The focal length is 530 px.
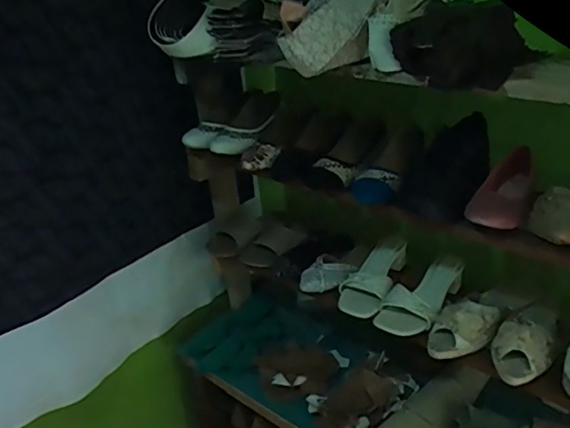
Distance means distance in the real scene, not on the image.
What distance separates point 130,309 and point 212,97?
51.8cm

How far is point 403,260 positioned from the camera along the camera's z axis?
1103 mm

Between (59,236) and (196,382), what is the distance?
0.507 m

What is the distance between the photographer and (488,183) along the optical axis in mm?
865

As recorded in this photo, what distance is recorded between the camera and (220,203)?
1286 millimetres

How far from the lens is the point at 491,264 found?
104.2 cm

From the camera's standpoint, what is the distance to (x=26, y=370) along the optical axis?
1.056 metres

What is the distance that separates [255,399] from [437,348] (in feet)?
1.514

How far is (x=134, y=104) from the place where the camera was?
1.024 metres

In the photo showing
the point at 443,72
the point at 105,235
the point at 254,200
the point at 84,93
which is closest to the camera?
the point at 443,72

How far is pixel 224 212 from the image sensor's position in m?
1.324

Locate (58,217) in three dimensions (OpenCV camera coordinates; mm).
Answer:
(-435, 6, 1026)

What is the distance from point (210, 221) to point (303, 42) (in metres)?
0.676

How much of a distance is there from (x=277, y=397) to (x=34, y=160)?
68.0 cm

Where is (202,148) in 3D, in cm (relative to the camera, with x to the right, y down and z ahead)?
(-16.1, -12.8, 104.7)

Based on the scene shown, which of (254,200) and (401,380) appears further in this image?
(254,200)

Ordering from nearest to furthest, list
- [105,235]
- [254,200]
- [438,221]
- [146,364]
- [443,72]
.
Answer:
1. [443,72]
2. [438,221]
3. [105,235]
4. [146,364]
5. [254,200]

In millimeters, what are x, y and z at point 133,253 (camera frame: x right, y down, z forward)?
(-340, 89, 1201)

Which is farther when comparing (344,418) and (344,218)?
(344,218)

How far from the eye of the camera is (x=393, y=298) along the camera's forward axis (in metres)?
0.967

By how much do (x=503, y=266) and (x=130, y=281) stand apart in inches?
31.33

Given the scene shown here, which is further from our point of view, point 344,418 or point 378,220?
point 378,220

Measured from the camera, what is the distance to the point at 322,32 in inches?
29.66
